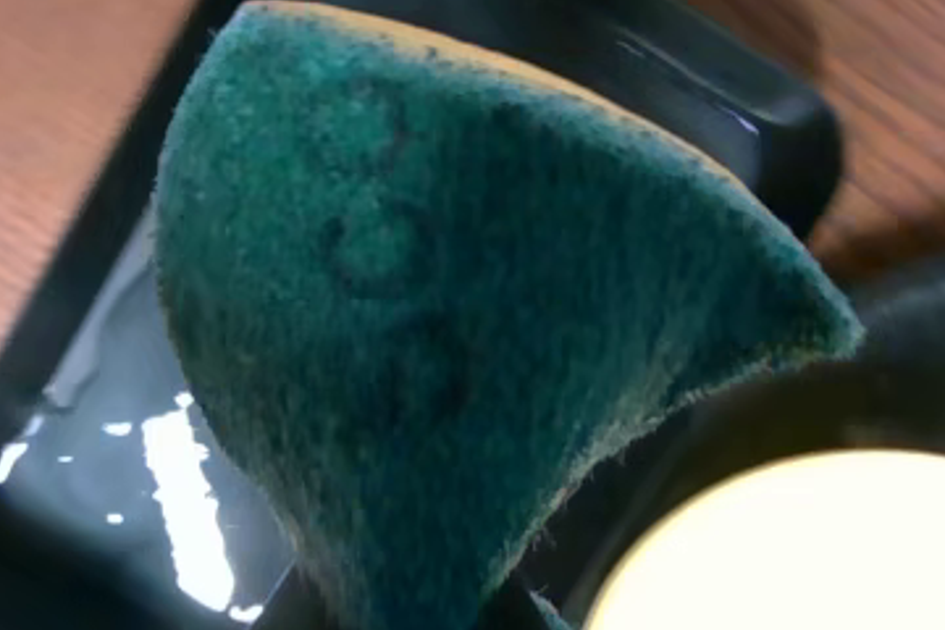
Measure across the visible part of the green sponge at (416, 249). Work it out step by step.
True size ≈ 5.0 cm
Edges: (234, 21), (589, 466)
Size in the image = √((589 − 234)² + (466 − 21)²) = 569 px
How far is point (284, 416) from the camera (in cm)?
7.2
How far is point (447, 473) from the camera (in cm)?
6.9
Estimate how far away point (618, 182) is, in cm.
6.9
